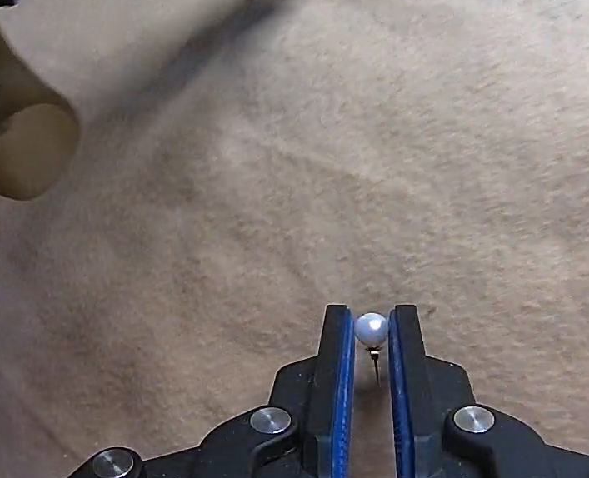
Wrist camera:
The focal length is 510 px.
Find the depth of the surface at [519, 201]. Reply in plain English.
The distance from the camera to the surface at [519, 201] is 12.5 centimetres.
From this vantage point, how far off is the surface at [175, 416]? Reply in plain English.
The distance from the camera to the surface at [175, 416] comes out to 14.7 centimetres.
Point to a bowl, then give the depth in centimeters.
I can't answer that: there isn't a bowl in the photo.
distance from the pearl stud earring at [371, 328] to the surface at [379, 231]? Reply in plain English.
The segment joining the pearl stud earring at [371, 328] and the surface at [379, 231] has a length of 3.0 centimetres.
